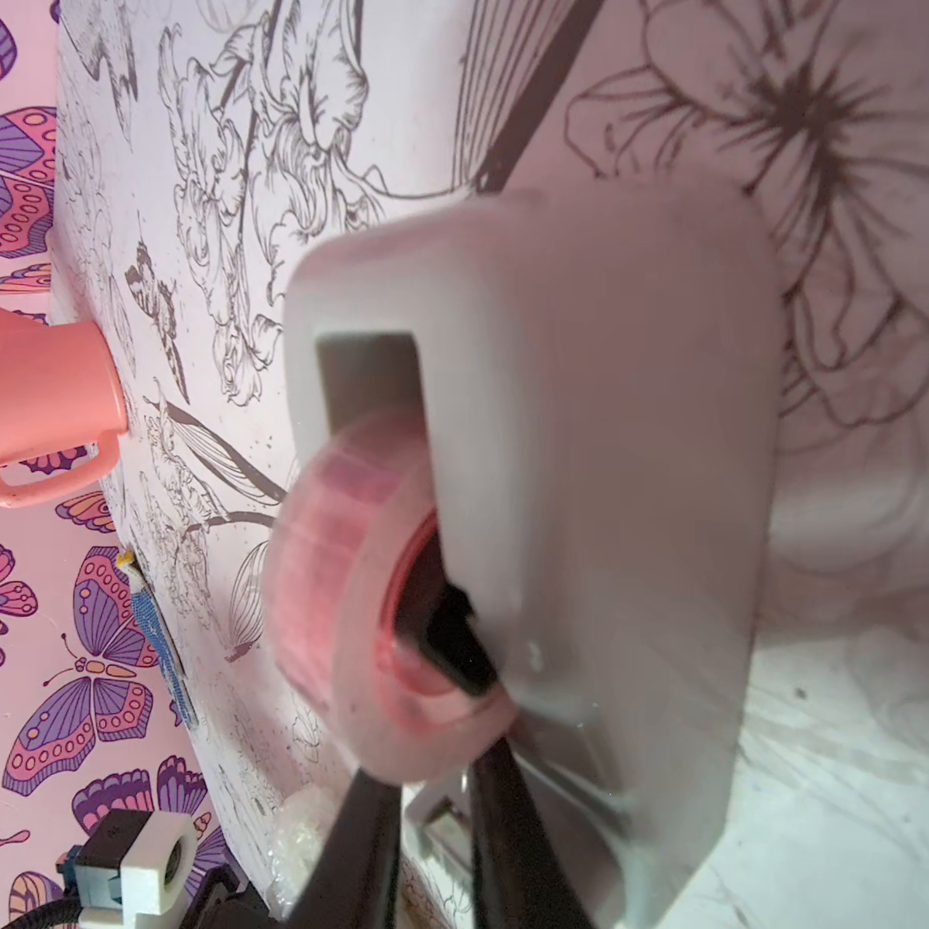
The left/right displacement of the tape roll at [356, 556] relative to the tool tip is 9 mm to the left.
The gripper, to aim squarely at the tape roll, must move in the image up.
